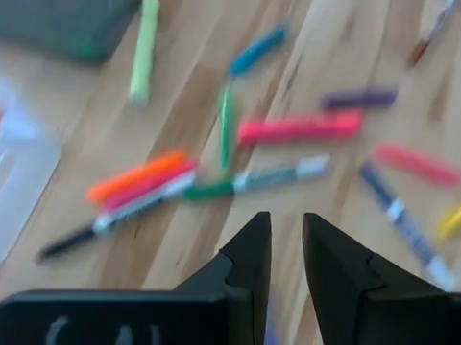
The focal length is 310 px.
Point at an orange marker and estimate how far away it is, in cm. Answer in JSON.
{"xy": [140, 176], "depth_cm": 27.0}
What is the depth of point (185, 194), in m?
0.27
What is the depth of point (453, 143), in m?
0.33
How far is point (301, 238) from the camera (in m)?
0.28
